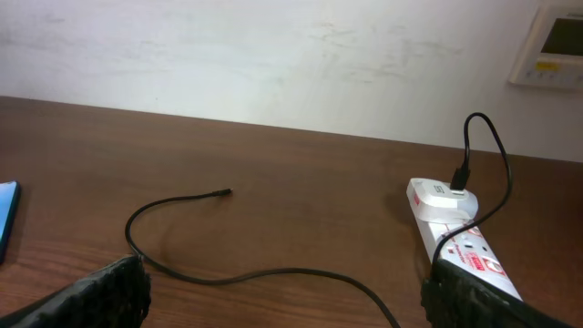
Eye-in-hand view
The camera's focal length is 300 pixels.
| the white adapter near (444, 208) offset from gripper (L/R) | Right: 17.5 cm |
| TCP to the white adapter near (444, 208) along tool axis | 21.3 cm |
